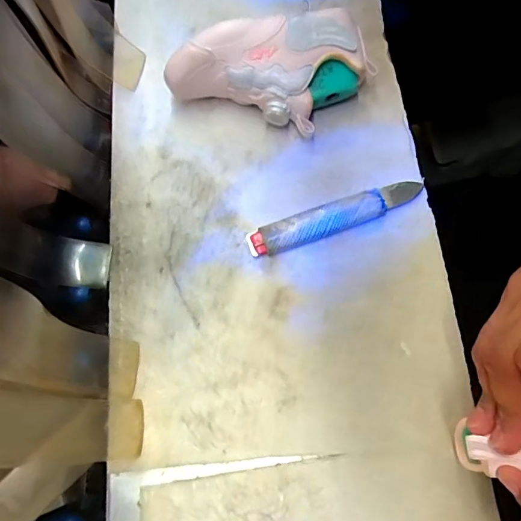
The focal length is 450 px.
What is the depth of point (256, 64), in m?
0.383
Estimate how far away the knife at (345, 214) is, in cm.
40.7
